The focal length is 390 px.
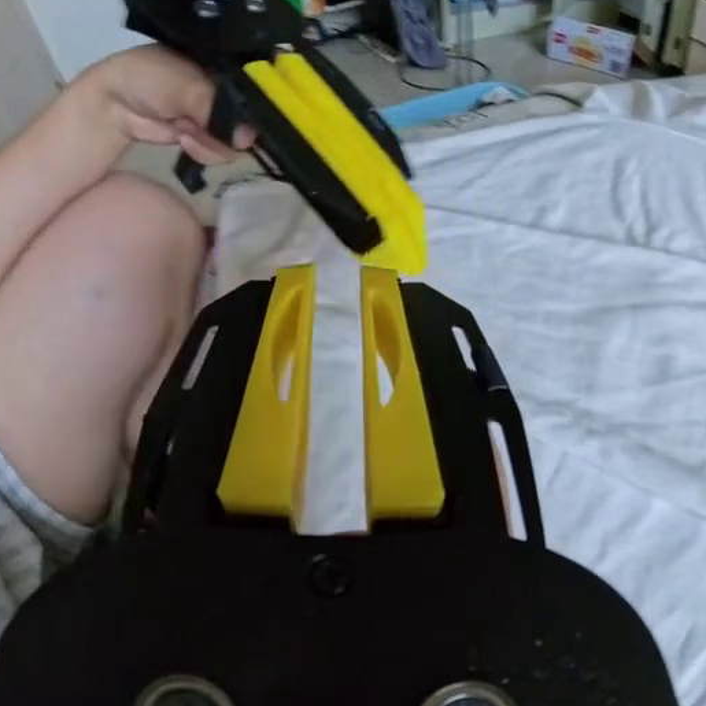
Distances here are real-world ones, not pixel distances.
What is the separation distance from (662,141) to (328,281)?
20.95 inches

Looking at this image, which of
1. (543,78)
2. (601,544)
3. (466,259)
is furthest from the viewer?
(543,78)

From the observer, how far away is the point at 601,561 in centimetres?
21.8

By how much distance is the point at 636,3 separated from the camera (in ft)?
4.900

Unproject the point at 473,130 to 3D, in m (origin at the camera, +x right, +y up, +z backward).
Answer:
(0.178, 0.312, -0.487)

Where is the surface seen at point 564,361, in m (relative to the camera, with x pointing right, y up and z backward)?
(0.169, -0.011, -0.291)

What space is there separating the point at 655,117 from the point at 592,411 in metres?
0.550

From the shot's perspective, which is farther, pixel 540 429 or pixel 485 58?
pixel 485 58

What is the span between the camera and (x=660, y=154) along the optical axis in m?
0.396

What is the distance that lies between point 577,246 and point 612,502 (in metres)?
0.240

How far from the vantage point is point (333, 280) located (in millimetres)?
361

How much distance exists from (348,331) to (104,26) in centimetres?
323.8

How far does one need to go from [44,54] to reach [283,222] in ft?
10.307

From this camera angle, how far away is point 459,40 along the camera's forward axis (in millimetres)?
1819

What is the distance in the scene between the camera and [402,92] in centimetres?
169.5

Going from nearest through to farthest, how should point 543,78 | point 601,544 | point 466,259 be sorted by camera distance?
1. point 601,544
2. point 466,259
3. point 543,78

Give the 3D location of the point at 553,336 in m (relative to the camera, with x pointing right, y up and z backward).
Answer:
(0.167, 0.009, -0.303)

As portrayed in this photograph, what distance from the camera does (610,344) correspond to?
28.9 centimetres

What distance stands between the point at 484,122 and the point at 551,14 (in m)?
2.440

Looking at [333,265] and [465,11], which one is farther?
[465,11]

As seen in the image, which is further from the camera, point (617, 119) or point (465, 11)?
point (465, 11)

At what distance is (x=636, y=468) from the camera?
0.240m

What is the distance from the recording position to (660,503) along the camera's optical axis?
8.84 inches
